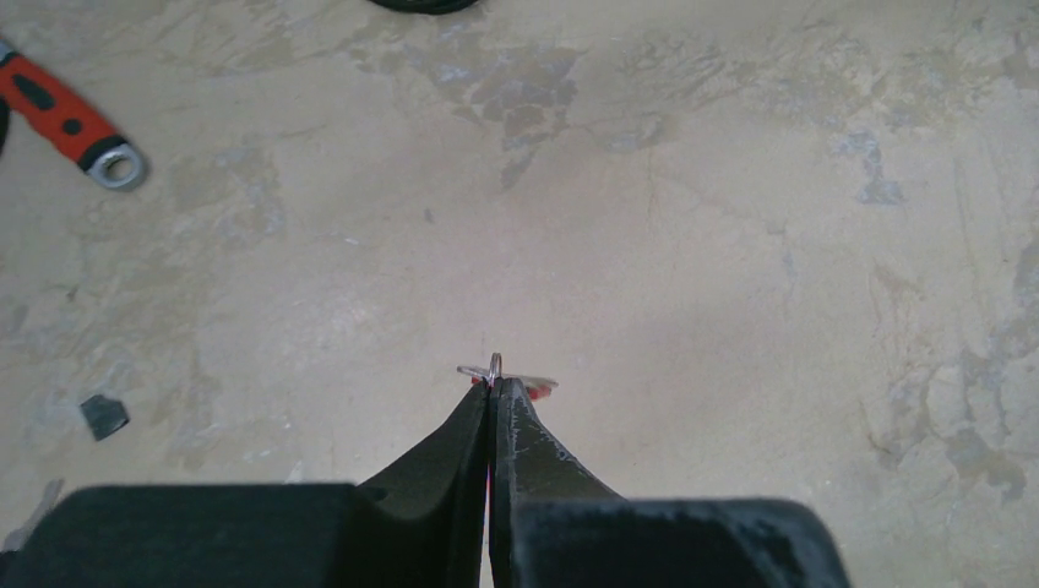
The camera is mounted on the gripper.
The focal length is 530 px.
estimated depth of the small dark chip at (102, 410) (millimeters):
326
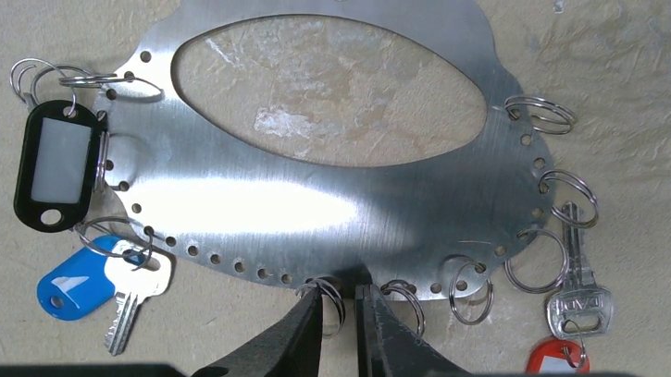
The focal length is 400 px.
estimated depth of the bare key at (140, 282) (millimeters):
161
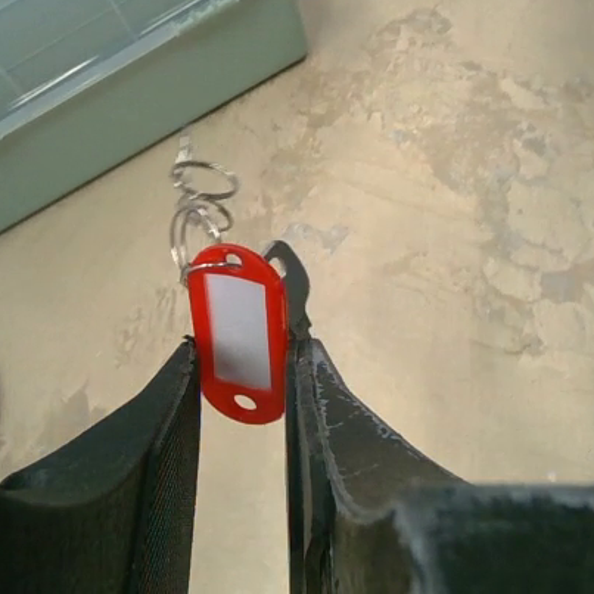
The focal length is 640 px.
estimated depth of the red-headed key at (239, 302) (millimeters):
133
